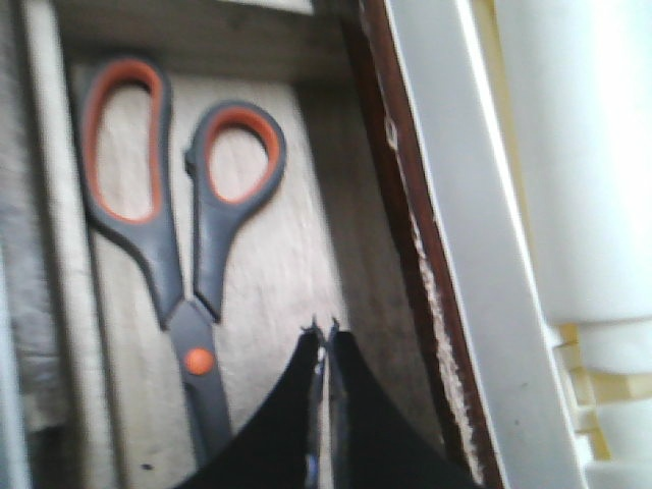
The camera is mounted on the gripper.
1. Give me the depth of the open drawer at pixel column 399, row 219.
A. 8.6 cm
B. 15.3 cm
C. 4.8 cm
B
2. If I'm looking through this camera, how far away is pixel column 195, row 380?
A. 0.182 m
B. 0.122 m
A
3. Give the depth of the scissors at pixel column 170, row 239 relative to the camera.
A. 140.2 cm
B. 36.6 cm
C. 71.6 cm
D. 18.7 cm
D
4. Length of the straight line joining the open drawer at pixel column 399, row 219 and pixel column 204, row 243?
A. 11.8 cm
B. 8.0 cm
B
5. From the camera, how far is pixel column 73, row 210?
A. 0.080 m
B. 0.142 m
B
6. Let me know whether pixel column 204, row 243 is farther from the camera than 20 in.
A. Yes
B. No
B
